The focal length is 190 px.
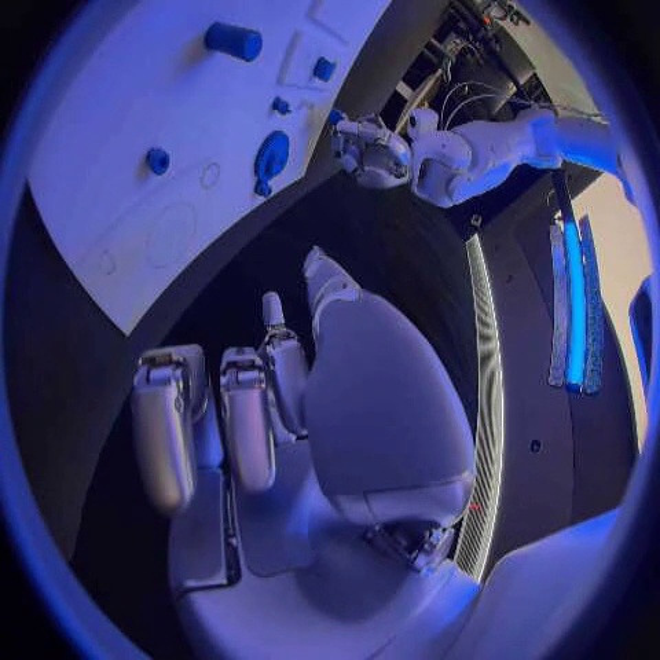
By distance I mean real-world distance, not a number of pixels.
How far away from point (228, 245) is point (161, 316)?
156 mm

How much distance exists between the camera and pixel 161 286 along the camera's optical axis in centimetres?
17.1

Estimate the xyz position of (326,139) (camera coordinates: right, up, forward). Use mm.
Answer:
(3, 349, 339)

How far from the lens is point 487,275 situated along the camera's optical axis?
1621 millimetres

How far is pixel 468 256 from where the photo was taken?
1.994 metres

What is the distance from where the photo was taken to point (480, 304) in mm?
1563

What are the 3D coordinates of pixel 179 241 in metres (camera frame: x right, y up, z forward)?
(-0.166, 0.081, 0.164)

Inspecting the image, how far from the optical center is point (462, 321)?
4.430 feet

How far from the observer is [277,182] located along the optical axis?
0.947 ft

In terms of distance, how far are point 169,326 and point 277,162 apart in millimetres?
266

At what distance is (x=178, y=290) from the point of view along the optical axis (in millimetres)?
226

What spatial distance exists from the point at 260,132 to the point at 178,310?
0.249 metres

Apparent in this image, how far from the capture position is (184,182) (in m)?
0.123

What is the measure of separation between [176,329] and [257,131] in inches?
10.92

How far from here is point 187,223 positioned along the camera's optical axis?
0.160m

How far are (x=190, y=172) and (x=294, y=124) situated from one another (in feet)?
0.570

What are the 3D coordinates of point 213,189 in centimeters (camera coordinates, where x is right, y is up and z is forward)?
(-12.7, 12.9, 16.6)
